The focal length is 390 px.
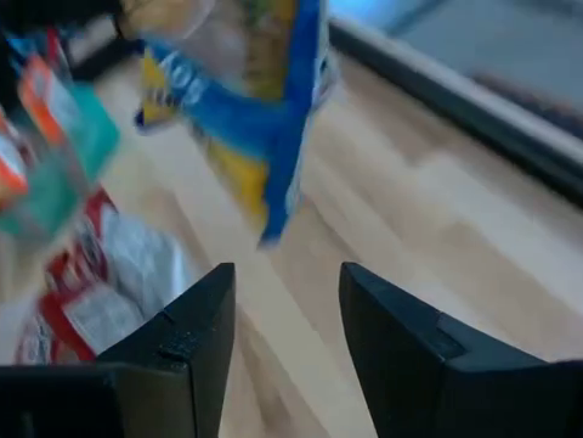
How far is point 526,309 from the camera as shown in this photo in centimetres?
24.6

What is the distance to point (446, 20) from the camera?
63.47 inches

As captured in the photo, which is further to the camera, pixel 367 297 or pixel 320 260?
pixel 320 260

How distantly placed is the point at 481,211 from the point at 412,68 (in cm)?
14.9

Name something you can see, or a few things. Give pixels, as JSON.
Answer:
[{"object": "packet", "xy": [250, 90]}]

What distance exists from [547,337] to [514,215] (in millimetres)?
81

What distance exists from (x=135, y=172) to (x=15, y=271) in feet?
0.578

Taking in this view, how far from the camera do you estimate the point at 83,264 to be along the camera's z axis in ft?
0.798

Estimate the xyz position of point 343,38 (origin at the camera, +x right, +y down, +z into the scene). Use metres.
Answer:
(0.053, -0.190, 0.419)

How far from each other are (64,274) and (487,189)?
0.969 ft

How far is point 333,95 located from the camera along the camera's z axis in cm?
39.4

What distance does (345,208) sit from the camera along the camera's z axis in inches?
12.74

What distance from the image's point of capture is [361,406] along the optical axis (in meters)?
0.247

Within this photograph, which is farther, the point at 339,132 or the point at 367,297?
the point at 339,132

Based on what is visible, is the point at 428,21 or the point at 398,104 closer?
the point at 398,104

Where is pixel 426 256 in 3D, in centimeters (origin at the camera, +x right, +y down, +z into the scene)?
(9.3, 2.6, 28.2)

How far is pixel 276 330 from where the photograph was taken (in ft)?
0.950

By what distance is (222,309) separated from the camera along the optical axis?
0.255ft
